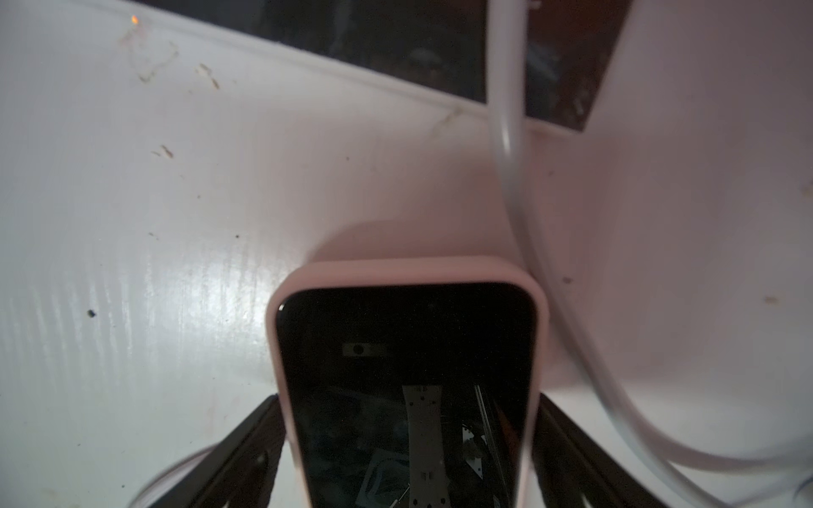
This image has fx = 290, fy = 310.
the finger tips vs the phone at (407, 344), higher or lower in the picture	lower
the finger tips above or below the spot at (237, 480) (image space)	above
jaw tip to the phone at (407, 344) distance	3.1 centimeters
